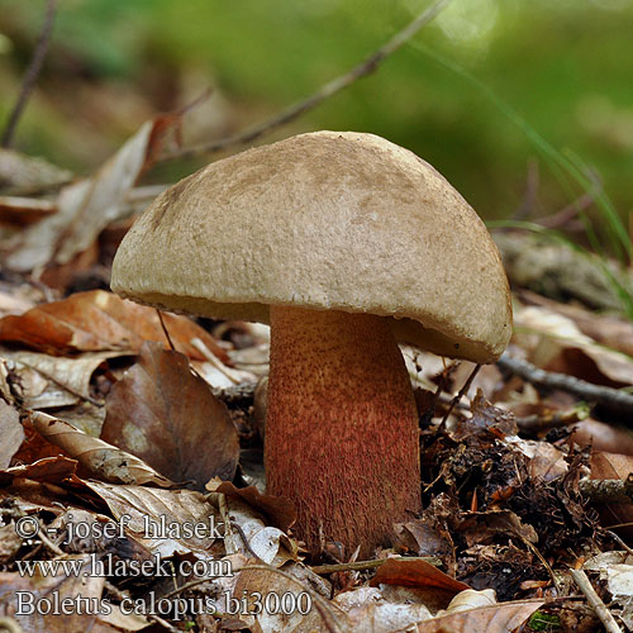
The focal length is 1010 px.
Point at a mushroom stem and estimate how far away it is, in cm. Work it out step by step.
Position in the image: (341, 428)
Edges: (323, 312), (361, 555)
Size in pixels = √((361 - 323)² + (555 - 312)²) = 246 px
Actual size ≈ 6.8 cm
Distance = focal length × actual size / size in pixels = 1010 × 6.8 / 246 = 27.9 cm
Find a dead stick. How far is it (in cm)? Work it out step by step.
Position in the image: (370, 564)
Edges: (310, 569), (438, 558)
Size in pixels = √((438 - 310)² + (569 - 558)²) = 128 px
Actual size ≈ 3.3 cm
Distance = focal length × actual size / size in pixels = 1010 × 3.3 / 128 = 26.0 cm
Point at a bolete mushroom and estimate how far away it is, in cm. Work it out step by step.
Position in the image: (328, 307)
Edges: (267, 147), (412, 512)
Size in pixels = √((412 - 267)² + (512 - 147)²) = 393 px
Actual size ≈ 10.0 cm
Distance = focal length × actual size / size in pixels = 1010 × 10.0 / 393 = 25.7 cm
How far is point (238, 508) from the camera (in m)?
0.276
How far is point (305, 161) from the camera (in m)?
0.254
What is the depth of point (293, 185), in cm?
24.7
